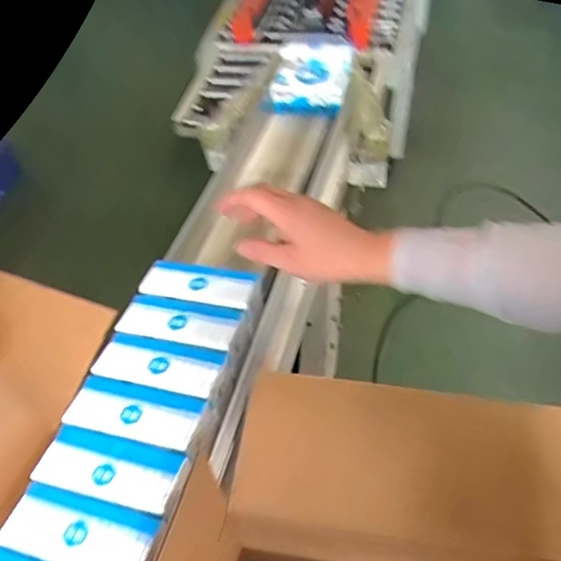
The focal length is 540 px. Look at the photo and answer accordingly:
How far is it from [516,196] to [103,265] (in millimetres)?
1677

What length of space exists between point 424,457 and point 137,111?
1.663 m

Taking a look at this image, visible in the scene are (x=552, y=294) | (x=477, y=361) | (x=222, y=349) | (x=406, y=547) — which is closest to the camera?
(x=552, y=294)

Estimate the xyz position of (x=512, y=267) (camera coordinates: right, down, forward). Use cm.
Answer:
(17.1, -1.0, 40.2)

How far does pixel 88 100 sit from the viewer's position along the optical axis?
1899 mm

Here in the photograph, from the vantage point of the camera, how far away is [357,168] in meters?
0.927

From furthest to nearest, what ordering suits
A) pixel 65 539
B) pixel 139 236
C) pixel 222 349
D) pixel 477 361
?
pixel 139 236, pixel 477 361, pixel 222 349, pixel 65 539

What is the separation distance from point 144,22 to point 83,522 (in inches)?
64.33

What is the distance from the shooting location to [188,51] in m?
1.773

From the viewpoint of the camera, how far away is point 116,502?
0.497 m

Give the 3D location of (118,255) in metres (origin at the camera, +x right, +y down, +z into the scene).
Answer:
(-0.687, -0.105, 2.302)

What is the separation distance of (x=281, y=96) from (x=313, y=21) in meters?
0.933

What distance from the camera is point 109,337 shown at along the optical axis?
24.34 inches

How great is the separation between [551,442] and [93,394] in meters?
0.474

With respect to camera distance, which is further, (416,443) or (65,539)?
(416,443)

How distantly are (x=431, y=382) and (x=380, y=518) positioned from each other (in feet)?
4.346

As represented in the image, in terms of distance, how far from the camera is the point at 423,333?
63.66 inches

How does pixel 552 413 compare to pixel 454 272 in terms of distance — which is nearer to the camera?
pixel 454 272

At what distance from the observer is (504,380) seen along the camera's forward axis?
1689 mm

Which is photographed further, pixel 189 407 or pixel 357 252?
pixel 189 407

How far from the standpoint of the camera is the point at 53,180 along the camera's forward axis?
82.26 inches

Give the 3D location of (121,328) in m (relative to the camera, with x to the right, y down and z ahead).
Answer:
(-0.183, 0.055, 0.626)

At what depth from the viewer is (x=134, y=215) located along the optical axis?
2166mm
